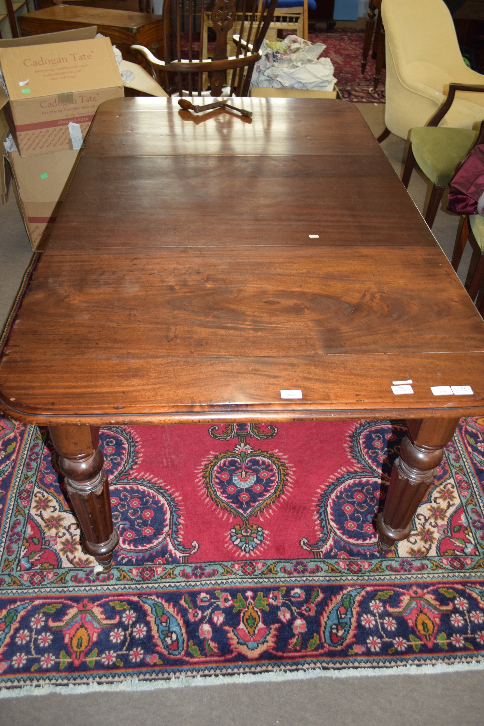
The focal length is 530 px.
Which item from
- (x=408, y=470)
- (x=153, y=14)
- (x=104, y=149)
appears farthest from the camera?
(x=153, y=14)

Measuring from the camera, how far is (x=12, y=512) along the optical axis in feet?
4.76

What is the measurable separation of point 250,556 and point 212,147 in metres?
1.22

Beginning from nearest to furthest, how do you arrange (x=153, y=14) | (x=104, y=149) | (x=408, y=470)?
(x=408, y=470)
(x=104, y=149)
(x=153, y=14)

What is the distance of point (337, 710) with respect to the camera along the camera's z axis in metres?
1.13

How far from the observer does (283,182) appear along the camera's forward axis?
1.52 meters

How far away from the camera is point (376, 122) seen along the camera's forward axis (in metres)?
3.56

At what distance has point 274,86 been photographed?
306 cm

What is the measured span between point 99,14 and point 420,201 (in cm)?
282

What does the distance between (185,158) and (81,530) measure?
3.61 feet

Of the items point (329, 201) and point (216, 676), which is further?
point (329, 201)

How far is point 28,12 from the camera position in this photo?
4527 mm

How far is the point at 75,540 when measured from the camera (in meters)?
1.40

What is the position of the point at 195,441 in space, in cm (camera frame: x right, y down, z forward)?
(-14, 24, 164)

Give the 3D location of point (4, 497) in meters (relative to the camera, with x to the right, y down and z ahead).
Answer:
(-0.66, 0.38, 1.49)

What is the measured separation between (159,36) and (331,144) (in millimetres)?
2896

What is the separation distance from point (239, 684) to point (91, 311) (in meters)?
0.86

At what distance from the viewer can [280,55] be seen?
315 centimetres

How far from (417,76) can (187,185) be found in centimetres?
199

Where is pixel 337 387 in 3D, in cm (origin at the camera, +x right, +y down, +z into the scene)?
(17, 4, 95)

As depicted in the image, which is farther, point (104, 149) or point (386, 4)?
point (386, 4)

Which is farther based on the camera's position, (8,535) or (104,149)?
(104,149)

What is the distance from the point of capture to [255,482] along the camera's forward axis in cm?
154
